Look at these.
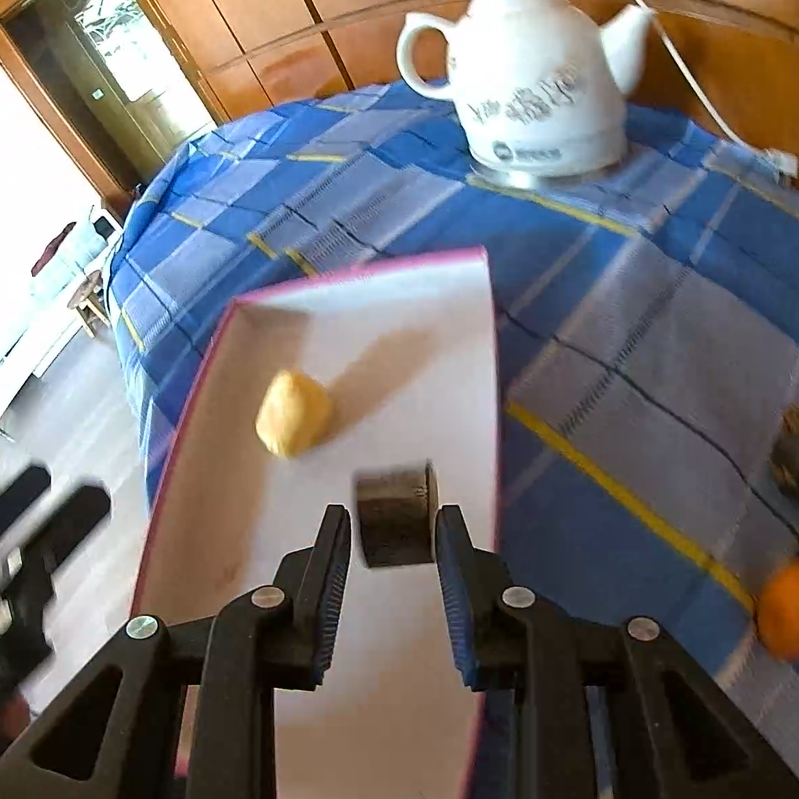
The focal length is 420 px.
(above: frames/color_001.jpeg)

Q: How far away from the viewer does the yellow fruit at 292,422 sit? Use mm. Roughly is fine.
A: About 213 millimetres.
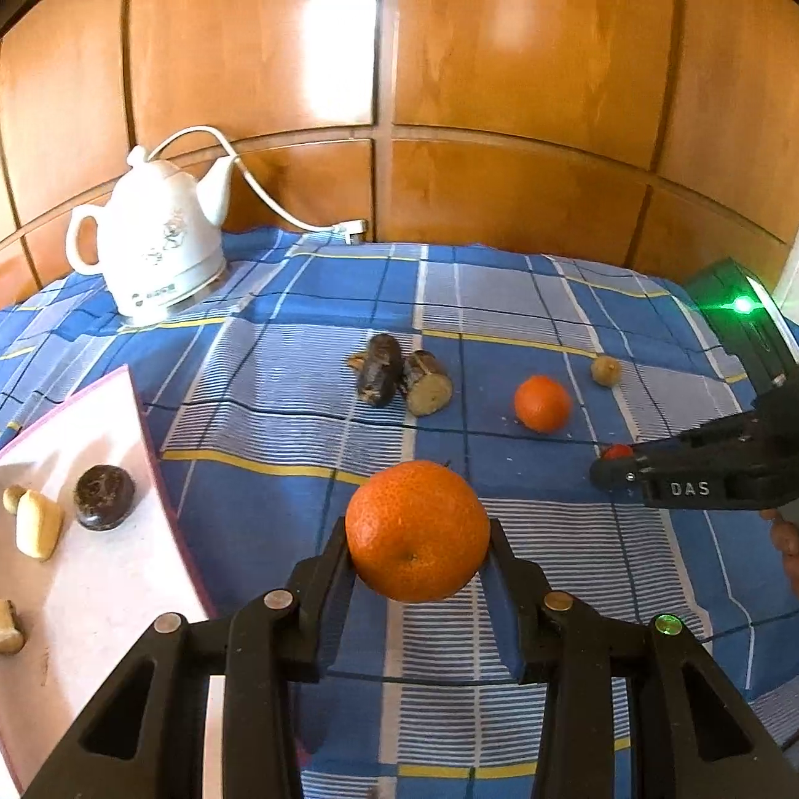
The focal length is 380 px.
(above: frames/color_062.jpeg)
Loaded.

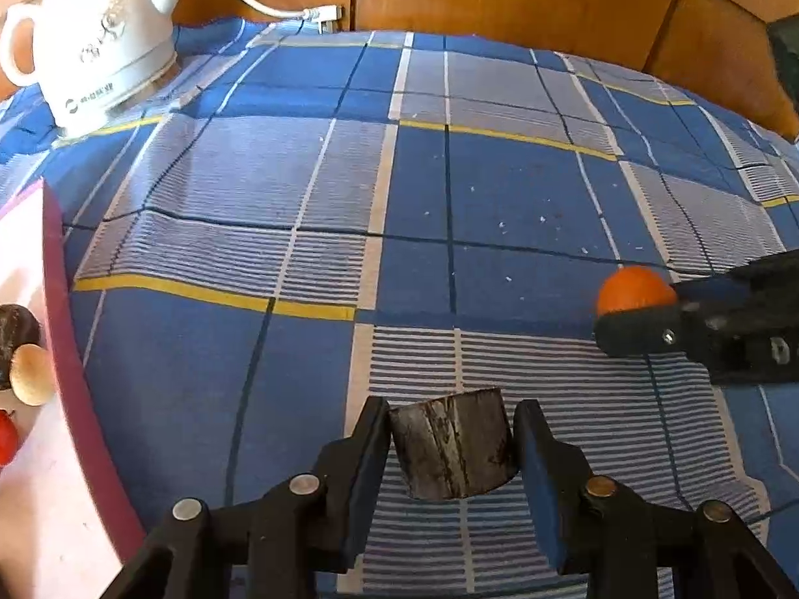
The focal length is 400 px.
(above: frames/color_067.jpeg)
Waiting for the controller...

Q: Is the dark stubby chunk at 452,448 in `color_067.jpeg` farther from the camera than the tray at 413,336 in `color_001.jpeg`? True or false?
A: False.
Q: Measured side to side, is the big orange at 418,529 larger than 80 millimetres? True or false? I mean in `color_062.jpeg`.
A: False.
